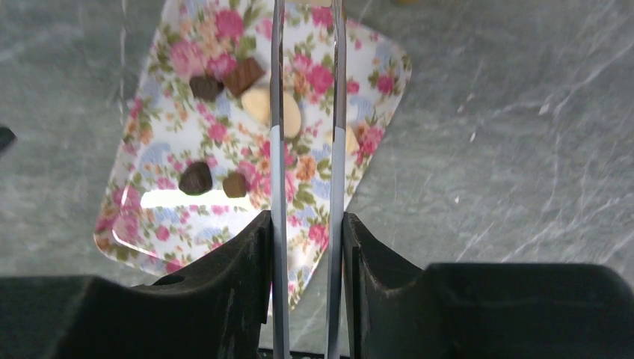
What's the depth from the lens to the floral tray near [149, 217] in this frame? 32.3 centimetres.
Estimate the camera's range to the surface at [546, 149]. 33.3 centimetres.
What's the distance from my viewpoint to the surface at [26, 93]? 29.0 centimetres.
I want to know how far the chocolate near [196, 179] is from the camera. 30.2 centimetres.
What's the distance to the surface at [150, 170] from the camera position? 31.1 centimetres.
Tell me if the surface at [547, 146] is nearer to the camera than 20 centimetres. No.
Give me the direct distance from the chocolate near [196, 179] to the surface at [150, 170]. 5.0 centimetres.
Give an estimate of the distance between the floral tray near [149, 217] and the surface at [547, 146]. 41.2 centimetres.
